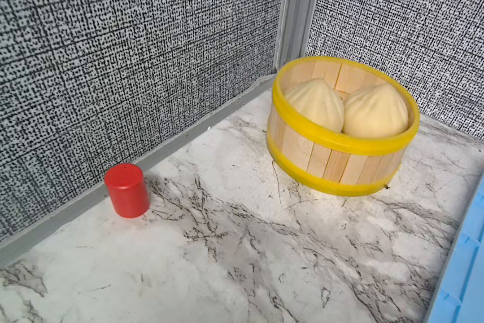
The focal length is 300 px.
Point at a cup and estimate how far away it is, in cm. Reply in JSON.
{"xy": [127, 189], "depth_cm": 24.4}
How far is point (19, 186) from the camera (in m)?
0.28
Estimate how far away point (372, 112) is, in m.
0.31
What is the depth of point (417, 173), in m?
0.36
